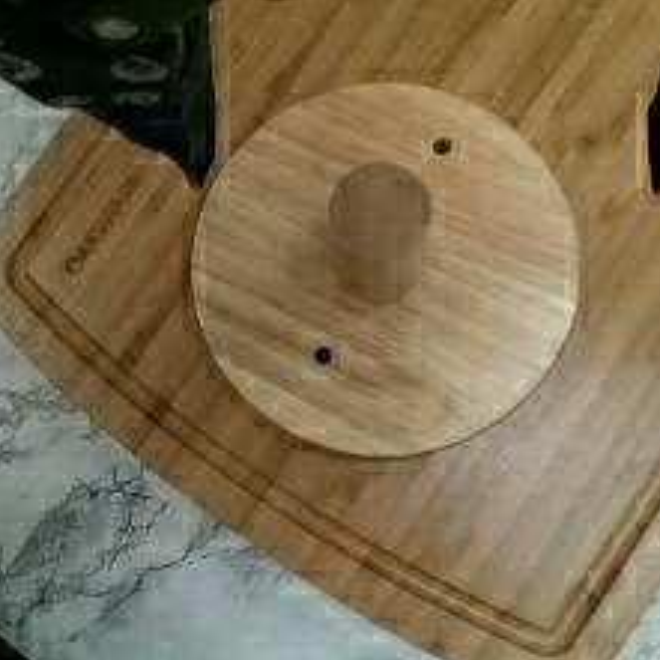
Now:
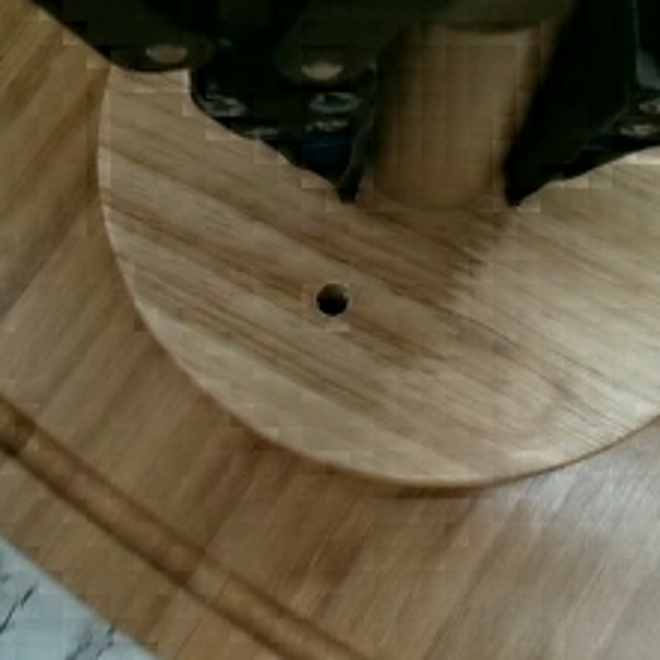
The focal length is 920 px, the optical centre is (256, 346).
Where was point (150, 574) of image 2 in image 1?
[242, 493]
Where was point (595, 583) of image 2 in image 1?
[497, 498]
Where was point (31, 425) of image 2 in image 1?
[167, 406]
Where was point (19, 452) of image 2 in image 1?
[161, 422]
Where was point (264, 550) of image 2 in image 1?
[308, 480]
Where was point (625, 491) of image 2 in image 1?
[516, 446]
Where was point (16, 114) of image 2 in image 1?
[153, 214]
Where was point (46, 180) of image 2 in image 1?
[173, 257]
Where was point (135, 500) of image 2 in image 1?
[232, 450]
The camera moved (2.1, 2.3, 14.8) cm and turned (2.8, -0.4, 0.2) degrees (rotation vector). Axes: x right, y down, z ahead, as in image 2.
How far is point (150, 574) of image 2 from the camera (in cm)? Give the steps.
Same point in image 1: (242, 493)
Lens distortion: small
With the camera's turn undone = (242, 493) rotated by (-2.8, 0.4, -0.2) degrees = (249, 540)
Parallax in x = 249 - 150 = 99 px
Pixels from centre = 249 - 256 = -7 px
Depth = (focal length · move right - pixels from centre · move ahead) / parallax = (920 · 2.1 - (-7) · 14.8) / 99 = (1932 - (-103.6)) / 99 = 2035.6 / 99 = 20.6 cm
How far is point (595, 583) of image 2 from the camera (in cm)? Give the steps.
Same point in image 1: (497, 498)
Lens distortion: small
With the camera's turn undone = (497, 498) rotated by (-2.8, 0.4, -0.2) degrees = (507, 544)
Parallax in x = 507 - 595 = -88 px
Pixels from centre = 507 - 256 = 251 px
Depth = (focal length · move right - pixels from centre · move ahead) / parallax = (920 · 2.1 - 251 · 14.8) / (-88) = (1932 - 3714.8) / (-88) = -1782.8 / (-88) = 20.3 cm
